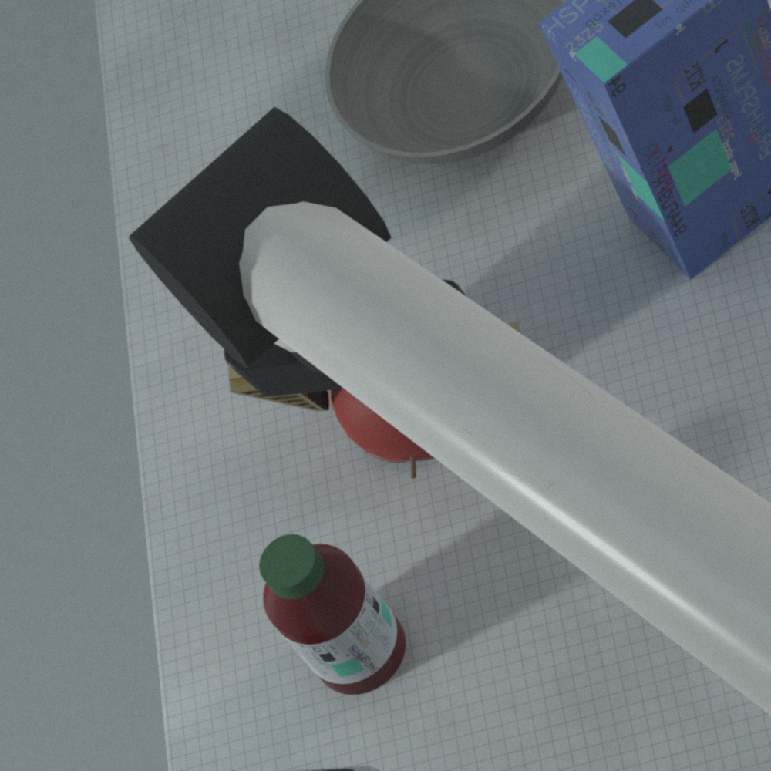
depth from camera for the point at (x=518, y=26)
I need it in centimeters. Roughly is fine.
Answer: 156 cm
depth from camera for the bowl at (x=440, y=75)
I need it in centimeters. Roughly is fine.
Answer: 157 cm
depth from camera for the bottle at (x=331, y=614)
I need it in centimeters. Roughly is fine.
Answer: 132 cm
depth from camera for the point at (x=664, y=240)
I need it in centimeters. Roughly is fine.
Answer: 143 cm
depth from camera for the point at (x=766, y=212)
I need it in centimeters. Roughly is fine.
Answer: 144 cm
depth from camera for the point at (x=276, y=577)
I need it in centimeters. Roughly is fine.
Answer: 130 cm
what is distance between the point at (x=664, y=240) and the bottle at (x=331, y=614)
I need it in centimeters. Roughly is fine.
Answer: 29 cm
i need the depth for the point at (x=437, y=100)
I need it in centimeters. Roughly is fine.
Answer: 156 cm
